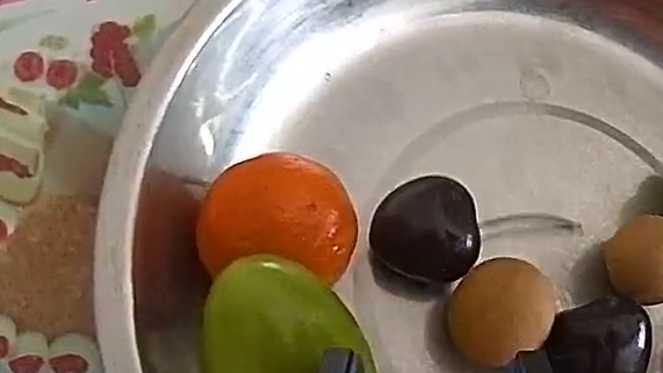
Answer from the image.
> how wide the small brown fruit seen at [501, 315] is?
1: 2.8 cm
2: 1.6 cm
1
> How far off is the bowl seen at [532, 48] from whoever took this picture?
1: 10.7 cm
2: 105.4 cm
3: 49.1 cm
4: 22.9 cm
4
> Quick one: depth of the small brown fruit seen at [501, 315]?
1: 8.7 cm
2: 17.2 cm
2
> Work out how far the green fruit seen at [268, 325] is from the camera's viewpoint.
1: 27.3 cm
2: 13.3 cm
2
